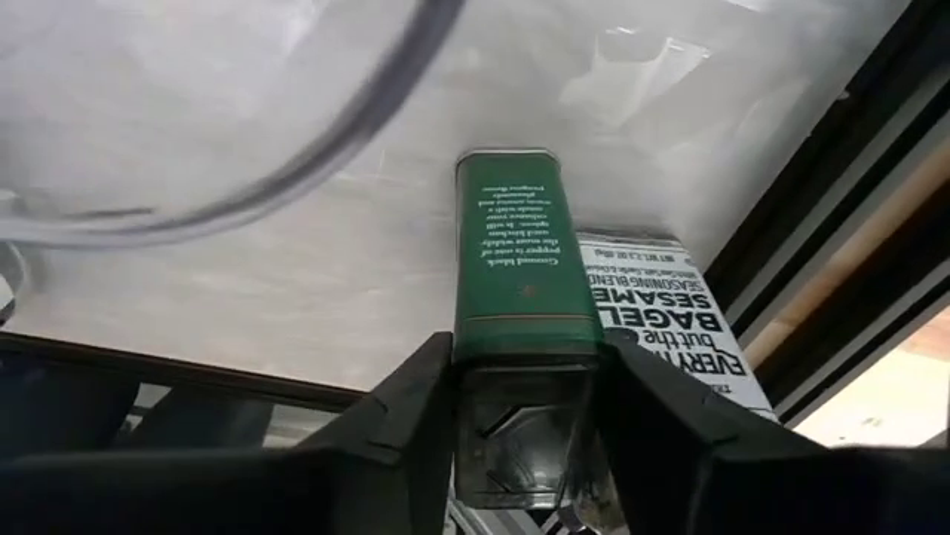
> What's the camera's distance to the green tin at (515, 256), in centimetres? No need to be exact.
Close to 11 cm.
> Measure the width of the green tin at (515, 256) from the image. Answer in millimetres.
28 mm wide.
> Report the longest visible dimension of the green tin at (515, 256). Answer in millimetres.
It's 100 mm long.
